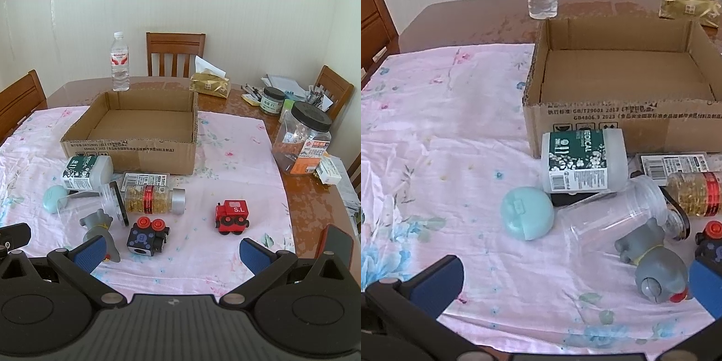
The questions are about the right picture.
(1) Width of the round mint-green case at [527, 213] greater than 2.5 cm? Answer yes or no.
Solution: Yes
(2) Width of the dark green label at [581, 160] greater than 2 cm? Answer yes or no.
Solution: Yes
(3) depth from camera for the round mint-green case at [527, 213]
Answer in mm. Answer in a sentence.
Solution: The round mint-green case at [527, 213] sits 324 mm from the camera.
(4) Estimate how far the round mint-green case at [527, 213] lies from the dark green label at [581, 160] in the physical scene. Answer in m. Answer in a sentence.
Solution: Measured point to point, the dark green label at [581, 160] and the round mint-green case at [527, 213] are 0.071 m apart.
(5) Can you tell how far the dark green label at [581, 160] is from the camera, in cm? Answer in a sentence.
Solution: From the lens, the dark green label at [581, 160] is about 32.8 cm away.
